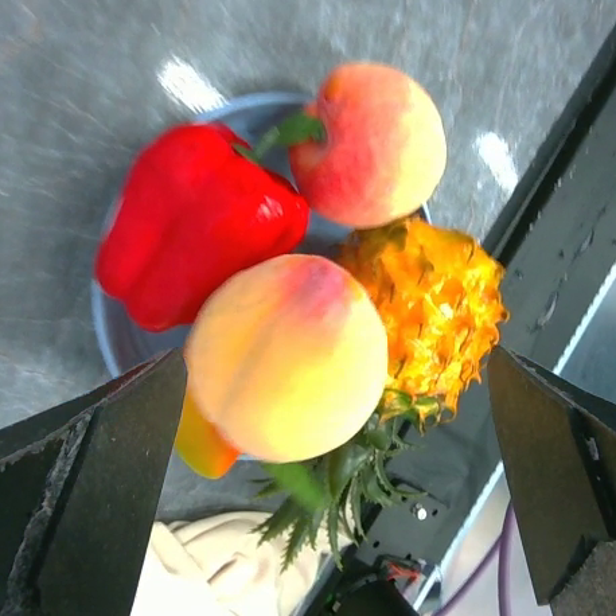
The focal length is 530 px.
You're trying to reach the white cloth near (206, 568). Move left or right?
Left.
State the distance between the gripper fingertips and the round yellow-orange fruit near (287, 343). In mm, please.
38 mm.
Based on this wrist cam shot, is the plate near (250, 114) left of where the TCP is now? Yes or no?
Yes.
